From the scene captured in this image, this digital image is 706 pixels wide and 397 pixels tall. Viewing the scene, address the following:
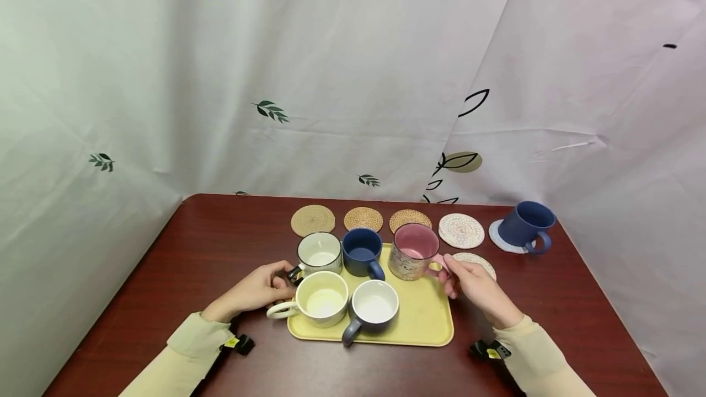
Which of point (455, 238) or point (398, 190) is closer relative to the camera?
point (455, 238)

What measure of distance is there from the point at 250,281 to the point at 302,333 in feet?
0.458

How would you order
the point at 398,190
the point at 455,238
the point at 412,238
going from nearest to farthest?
the point at 412,238 < the point at 455,238 < the point at 398,190

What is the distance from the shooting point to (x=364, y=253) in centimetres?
56.8

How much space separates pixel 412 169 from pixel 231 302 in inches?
18.53

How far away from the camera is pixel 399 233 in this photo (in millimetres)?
479

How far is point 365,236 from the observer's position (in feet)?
1.888

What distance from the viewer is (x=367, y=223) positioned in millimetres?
636

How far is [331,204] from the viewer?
696 mm

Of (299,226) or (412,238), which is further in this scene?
(299,226)

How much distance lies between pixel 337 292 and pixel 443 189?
1.249 ft

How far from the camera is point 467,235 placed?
612mm

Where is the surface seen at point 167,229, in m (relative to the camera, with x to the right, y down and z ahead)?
(-0.468, 0.082, 0.622)

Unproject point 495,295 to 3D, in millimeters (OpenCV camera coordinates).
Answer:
(210, 163, 389)

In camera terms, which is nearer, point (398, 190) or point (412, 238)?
point (412, 238)

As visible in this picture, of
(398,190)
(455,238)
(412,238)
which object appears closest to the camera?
(412,238)

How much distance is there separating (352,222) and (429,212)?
21.0 cm

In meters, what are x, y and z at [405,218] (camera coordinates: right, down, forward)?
(0.122, 0.054, 0.653)

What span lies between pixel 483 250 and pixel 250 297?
19.91 inches

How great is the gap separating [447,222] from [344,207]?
270 millimetres

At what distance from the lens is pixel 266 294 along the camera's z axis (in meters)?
0.456

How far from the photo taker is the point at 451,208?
2.253 ft

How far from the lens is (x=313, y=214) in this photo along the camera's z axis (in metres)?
0.646
